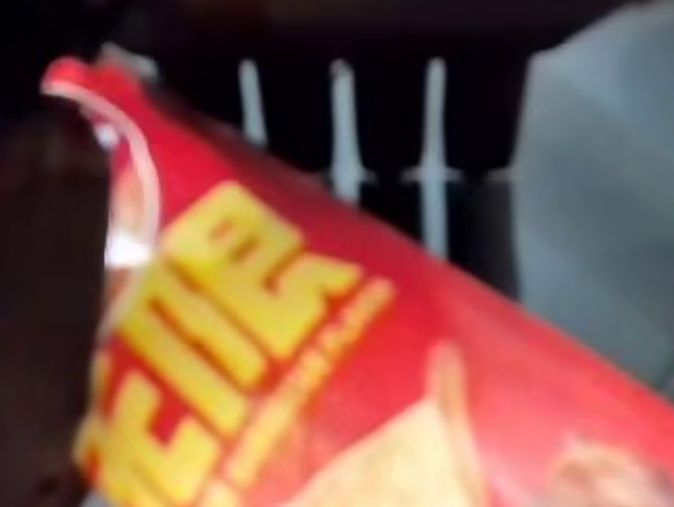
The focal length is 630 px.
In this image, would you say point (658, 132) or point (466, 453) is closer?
point (466, 453)

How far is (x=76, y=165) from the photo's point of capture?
0.211ft

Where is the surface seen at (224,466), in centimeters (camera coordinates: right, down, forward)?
(-1.3, 2.4, 7.6)

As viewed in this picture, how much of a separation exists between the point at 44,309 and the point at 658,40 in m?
0.319

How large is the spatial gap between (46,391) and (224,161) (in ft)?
0.111

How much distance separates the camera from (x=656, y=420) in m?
0.074

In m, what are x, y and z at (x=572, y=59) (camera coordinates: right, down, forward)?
(0.118, -0.097, 0.301)

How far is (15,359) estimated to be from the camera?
0.068 metres

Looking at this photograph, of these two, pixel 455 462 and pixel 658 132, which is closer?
pixel 455 462

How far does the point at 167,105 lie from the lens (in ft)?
0.279

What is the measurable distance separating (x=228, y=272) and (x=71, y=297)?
1.7cm

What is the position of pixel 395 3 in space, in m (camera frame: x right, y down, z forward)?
(0.006, -0.025, 0.060)

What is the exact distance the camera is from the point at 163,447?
77 mm

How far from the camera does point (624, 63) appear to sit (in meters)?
0.298

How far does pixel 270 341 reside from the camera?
0.076 meters

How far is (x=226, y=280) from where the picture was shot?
0.078 meters

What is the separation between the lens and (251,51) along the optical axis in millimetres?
71

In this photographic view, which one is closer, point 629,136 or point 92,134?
point 92,134

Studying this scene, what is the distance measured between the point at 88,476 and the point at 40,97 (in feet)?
0.159
